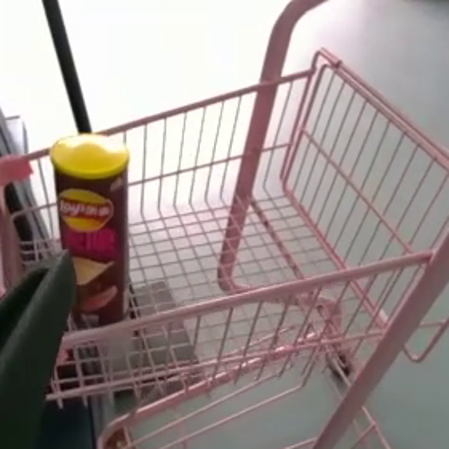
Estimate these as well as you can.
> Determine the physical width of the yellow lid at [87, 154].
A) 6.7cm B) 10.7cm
A
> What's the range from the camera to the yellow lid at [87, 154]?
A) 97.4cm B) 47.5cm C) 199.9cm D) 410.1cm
B
